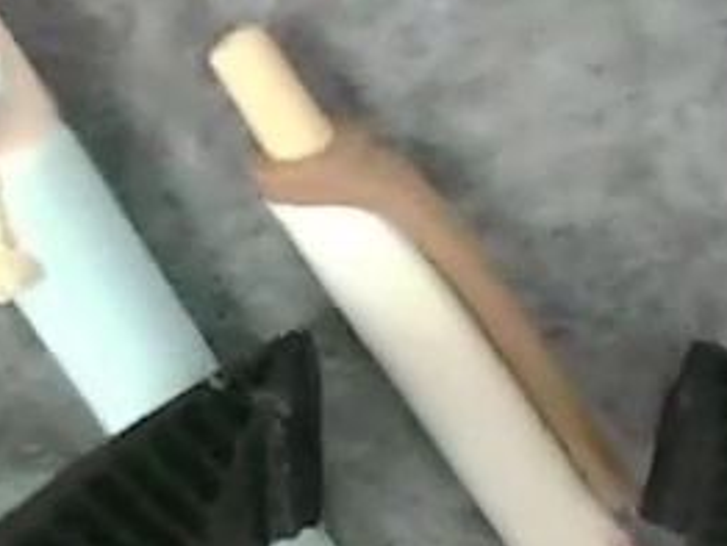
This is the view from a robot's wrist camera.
The cream pen at (412, 300) has a depth from the camera of 11.8 centimeters.
The point at (389, 198) has a depth from the camera of 11.4 centimeters.
The point at (148, 101) has a depth from the camera of 11.2 centimeters.
The point at (334, 145) has a depth from the camera of 11.2 centimeters.
The point at (697, 433) has a depth from the camera of 11.6 centimeters.
The point at (228, 6) has a depth from the camera of 10.8 centimeters.
The z-distance from the camera to the point at (126, 347) is 12.0 centimeters.
The point at (298, 23) appears at a camera distance of 10.9 centimeters.
